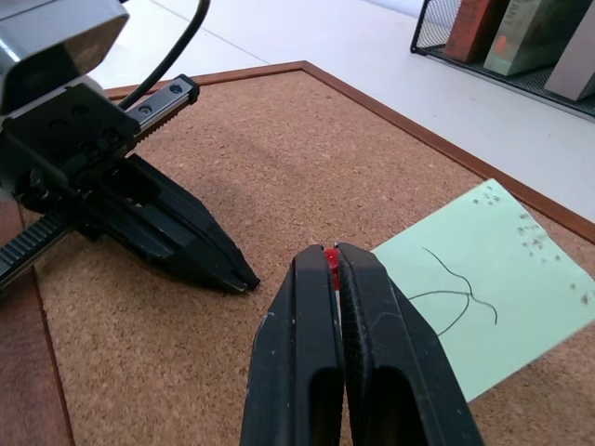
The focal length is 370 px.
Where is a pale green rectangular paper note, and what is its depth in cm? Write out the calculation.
Position in the image: (484, 236)
Opposite edges: (446, 206), (539, 355)
Size in pixels = √((539 − 446)² + (355 − 206)²) = 176 px
Real size ≈ 6.5 cm
Depth = focal length × real size ÷ size in pixels = 370 × 6.5 ÷ 176 = 13.7 cm
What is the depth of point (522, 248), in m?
0.137
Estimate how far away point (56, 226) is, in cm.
14.9
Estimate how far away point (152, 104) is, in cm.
16.4
